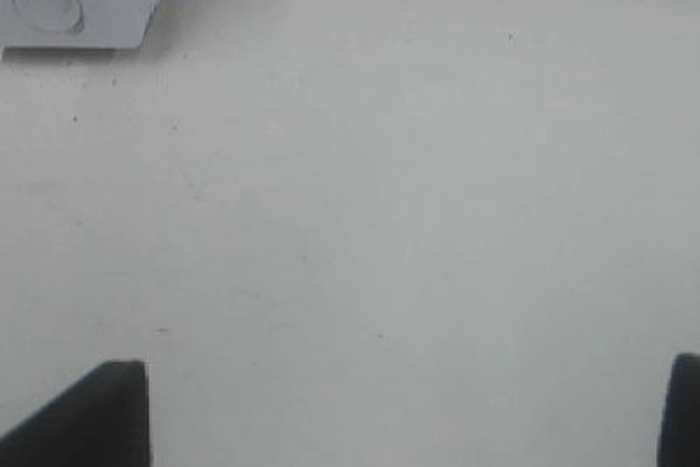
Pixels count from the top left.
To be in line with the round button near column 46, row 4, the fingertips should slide 189 mm left.
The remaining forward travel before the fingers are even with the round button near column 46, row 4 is 392 mm.
